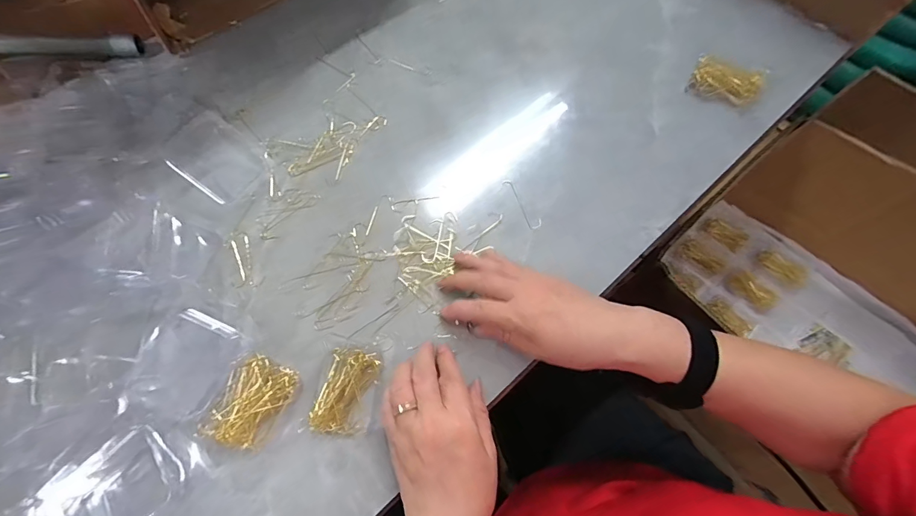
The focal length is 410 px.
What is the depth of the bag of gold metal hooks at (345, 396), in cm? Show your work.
Endpoints: (362, 349), (328, 434)
Actual span ≈ 7.8 cm
Apparent span = sqrt((362 - 328)^2 + (434 - 349)^2) = 92 px
Distance from the camera = focal length * actual span / apparent span = 410 * 7.8 / 92 = 34.8 cm
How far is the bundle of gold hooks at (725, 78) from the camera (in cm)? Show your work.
Endpoints: (692, 71), (760, 94)
Actual span ≈ 8.1 cm
Apparent span = sqrt((760 - 692)^2 + (94 - 71)^2) = 72 px
Distance from the camera = focal length * actual span / apparent span = 410 * 8.1 / 72 = 46.1 cm
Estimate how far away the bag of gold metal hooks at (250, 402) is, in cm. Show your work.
Endpoints: (275, 362), (228, 447)
Actual span ≈ 8.1 cm
Apparent span = sqrt((275 - 228)^2 + (447 - 362)^2) = 97 px
Distance from the camera = focal length * actual span / apparent span = 410 * 8.1 / 97 = 34.2 cm
